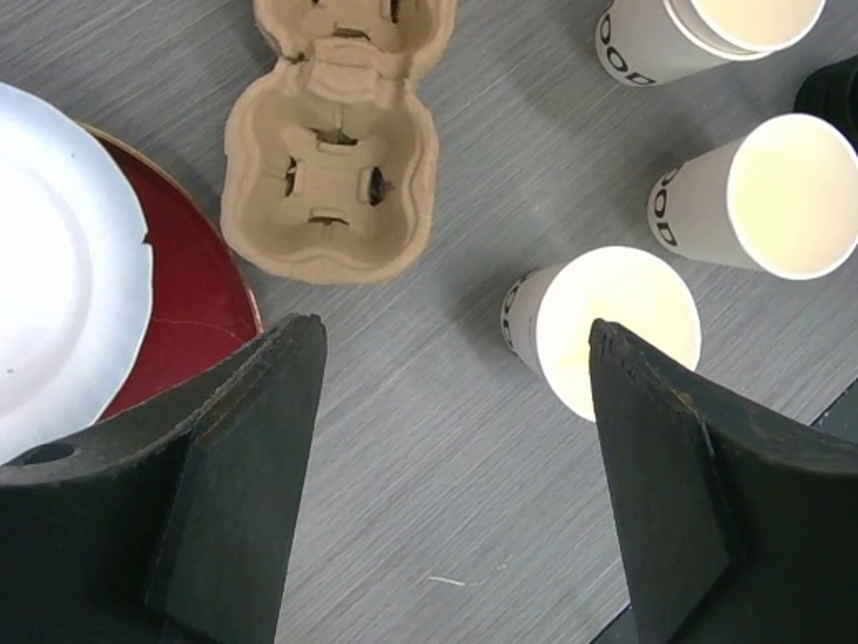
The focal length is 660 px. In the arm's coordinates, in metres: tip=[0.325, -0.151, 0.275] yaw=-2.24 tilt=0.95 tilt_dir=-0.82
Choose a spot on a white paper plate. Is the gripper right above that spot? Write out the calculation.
White paper plate: at (44, 260)
Going straight down, the gripper lands at: (370, 302)
Error right in the image ~ -0.175 m
Error up in the image ~ 0.023 m
Image right, in the arm's axes = (cos(yaw), sin(yaw)) = (cos(-2.24), sin(-2.24)) = (-0.620, -0.784)
Image up, in the arm's axes = (-sin(yaw), cos(yaw)) = (0.784, -0.620)
Move = error right * image right + error up * image up = -0.175 * (-0.620, -0.784) + 0.023 * (0.784, -0.620) = (0.127, 0.123) m
Goal = tip + move = (0.325, -0.151) + (0.127, 0.123) = (0.452, -0.028) m
Distance to move = sqrt(0.127**2 + 0.123**2) = 0.177 m
Lined up (within 0.02 m)? 0.177 >= 0.02, so no
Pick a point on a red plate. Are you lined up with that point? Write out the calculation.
Red plate: at (207, 315)
Going straight down, the gripper lands at: (370, 302)
Error right in the image ~ -0.093 m
Error up in the image ~ -0.007 m
Image right, in the arm's axes = (cos(yaw), sin(yaw)) = (cos(-2.24), sin(-2.24)) = (-0.620, -0.784)
Image up, in the arm's axes = (-sin(yaw), cos(yaw)) = (0.784, -0.620)
Move = error right * image right + error up * image up = -0.093 * (-0.620, -0.784) + (-0.007) * (0.784, -0.620) = (0.052, 0.077) m
Goal = tip + move = (0.325, -0.151) + (0.052, 0.077) = (0.377, -0.074) m
Distance to move = sqrt(0.052**2 + 0.077**2) = 0.093 m
Lined up (within 0.02 m)? 0.093 >= 0.02, so no
